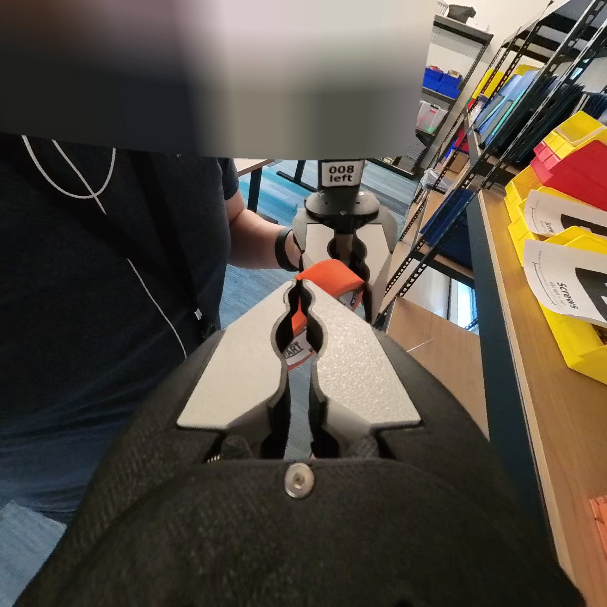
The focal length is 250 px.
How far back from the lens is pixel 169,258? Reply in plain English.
Pixel 169,258 sits 24.6 cm from the camera.
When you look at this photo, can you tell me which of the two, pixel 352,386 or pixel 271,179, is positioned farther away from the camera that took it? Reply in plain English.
Of the pair pixel 352,386 and pixel 271,179, the one farther out is pixel 271,179.
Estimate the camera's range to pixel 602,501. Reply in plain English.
Pixel 602,501 lies at roughly 21.7 cm from the camera.
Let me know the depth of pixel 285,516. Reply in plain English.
Looking through the camera, pixel 285,516 is about 4.5 cm away.
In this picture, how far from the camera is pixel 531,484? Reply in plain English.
Pixel 531,484 lies at roughly 24.2 cm from the camera.
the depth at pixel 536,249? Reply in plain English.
Relative to the camera, pixel 536,249 sits at a depth of 42.1 cm.
